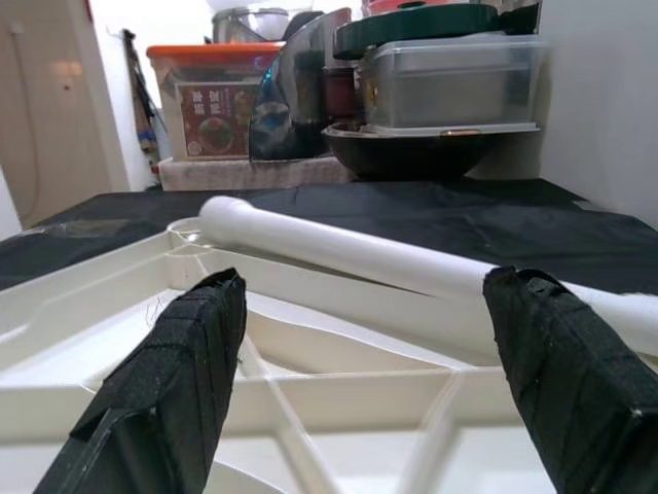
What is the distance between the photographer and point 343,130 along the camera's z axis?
933 millimetres

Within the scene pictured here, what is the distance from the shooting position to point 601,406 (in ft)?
0.205

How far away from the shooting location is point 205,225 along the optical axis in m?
0.390

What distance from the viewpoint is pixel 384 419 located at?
0.648 feet

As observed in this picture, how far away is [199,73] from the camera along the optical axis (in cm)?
104.1

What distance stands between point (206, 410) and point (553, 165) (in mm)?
778

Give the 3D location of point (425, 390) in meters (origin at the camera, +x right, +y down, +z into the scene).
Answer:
(0.050, 0.072, 0.201)

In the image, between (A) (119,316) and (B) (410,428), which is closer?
(B) (410,428)

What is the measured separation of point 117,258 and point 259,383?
23.6cm

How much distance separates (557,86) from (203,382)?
2.561 ft

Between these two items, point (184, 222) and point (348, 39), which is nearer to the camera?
point (184, 222)

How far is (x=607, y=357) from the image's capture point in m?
0.065

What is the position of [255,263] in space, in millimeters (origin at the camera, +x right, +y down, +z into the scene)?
(-57, 16, 350)

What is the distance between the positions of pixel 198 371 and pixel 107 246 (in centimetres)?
45.7

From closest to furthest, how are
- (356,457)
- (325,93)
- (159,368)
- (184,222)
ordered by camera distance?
(159,368) → (356,457) → (184,222) → (325,93)

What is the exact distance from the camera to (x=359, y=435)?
0.635 ft

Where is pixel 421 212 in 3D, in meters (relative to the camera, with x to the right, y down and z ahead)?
(0.133, -0.043, 0.556)

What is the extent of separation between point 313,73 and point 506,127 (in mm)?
558

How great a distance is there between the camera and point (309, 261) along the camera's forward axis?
33.0 centimetres

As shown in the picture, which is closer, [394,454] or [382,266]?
[394,454]

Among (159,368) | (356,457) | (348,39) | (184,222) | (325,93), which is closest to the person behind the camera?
(159,368)

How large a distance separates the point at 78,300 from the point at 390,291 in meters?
0.233

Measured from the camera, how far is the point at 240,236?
36.9cm
